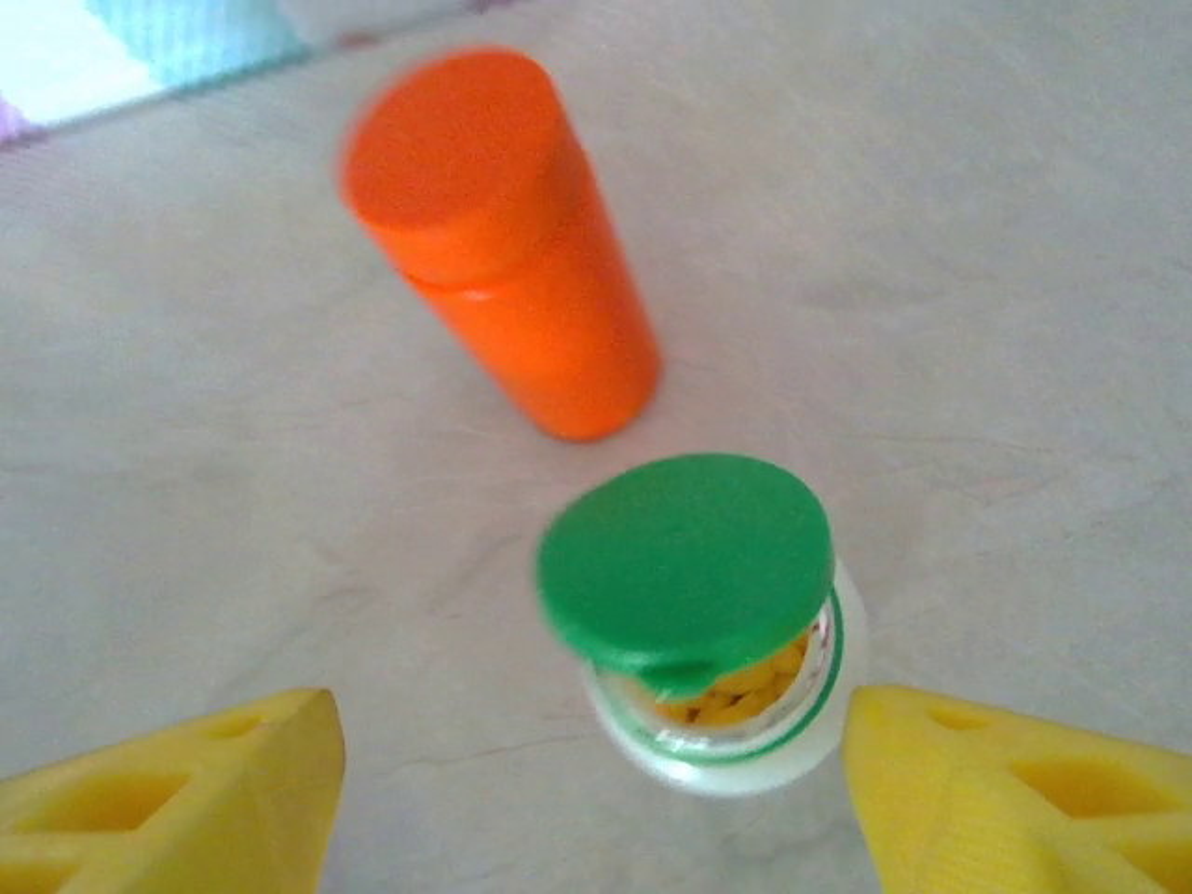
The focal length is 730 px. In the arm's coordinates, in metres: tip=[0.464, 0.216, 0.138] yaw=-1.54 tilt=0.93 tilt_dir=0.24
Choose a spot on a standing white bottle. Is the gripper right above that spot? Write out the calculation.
Standing white bottle: at (725, 732)
Where the gripper would land: (611, 729)
Error right in the image ≈ 0.015 m
Error up in the image ≈ -0.001 m
Image right, in the arm's axes = (cos(yaw), sin(yaw)) = (cos(-1.54), sin(-1.54)) = (0.031, -1.000)
Image up, in the arm's axes = (-sin(yaw), cos(yaw)) = (1.000, 0.031)
Move = error right × image right + error up × image up = 0.015 × (0.031, -1.000) + (-0.001) × (1.000, 0.031) = (-0.001, -0.015) m
Target = tip + move = (0.464, 0.216) + (-0.001, -0.015) = (0.463, 0.201) m
Length of the move = √((-0.001)² + (-0.015)²) = 0.015 m
Lined up (within 0.02 m)? 0.015 < 0.02, so yes
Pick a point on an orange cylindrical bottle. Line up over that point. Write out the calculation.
Orange cylindrical bottle: at (505, 244)
Where the gripper would land: (611, 729)
Error right in the image ≈ -0.022 m
Error up in the image ≈ 0.094 m
Image right, in the arm's axes = (cos(yaw), sin(yaw)) = (cos(-1.54), sin(-1.54)) = (0.031, -1.000)
Image up, in the arm's axes = (-sin(yaw), cos(yaw)) = (1.000, 0.031)
Move = error right × image right + error up × image up = -0.022 × (0.031, -1.000) + 0.094 × (1.000, 0.031) = (0.093, 0.025) m
Target = tip + move = (0.464, 0.216) + (0.093, 0.025) = (0.557, 0.241) m
Length of the move = √(0.093² + 0.025²) = 0.096 m
Lined up already (within 0.02 m)? 0.096 ≥ 0.02, so no
